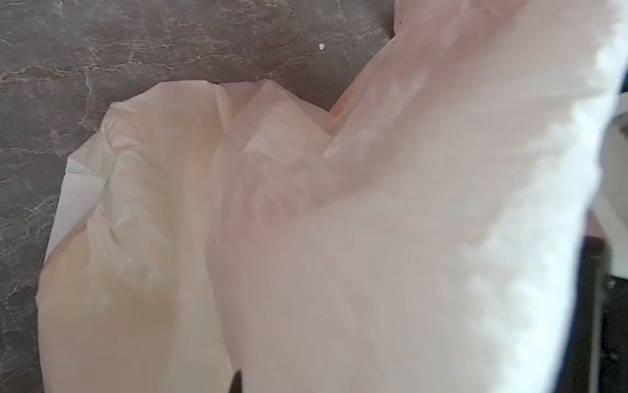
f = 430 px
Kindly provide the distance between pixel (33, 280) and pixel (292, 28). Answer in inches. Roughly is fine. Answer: 11 inches
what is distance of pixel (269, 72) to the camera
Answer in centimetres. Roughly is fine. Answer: 36 centimetres
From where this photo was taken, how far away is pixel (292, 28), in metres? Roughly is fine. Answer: 0.39 metres
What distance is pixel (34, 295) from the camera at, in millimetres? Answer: 223 millimetres
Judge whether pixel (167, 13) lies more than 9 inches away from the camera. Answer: yes
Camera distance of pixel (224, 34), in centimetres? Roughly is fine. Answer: 35 centimetres
